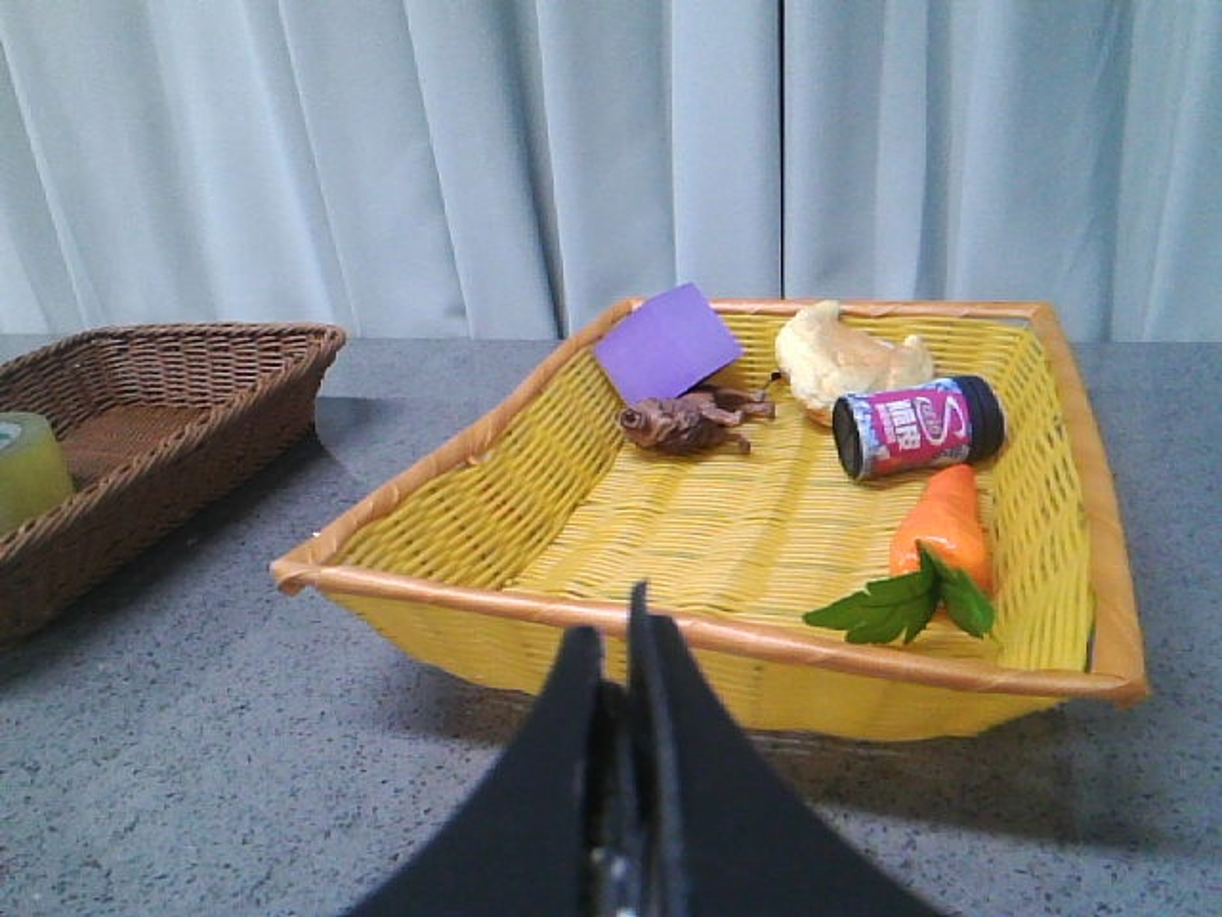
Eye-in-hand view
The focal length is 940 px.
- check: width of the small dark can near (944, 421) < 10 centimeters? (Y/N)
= Y
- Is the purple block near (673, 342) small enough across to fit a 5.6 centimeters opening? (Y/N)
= N
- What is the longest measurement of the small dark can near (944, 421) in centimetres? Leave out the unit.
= 8.7
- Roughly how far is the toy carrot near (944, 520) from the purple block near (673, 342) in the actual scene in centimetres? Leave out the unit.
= 23.0
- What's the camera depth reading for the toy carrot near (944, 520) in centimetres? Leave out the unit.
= 39.7
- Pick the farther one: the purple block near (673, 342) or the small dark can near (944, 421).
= purple block
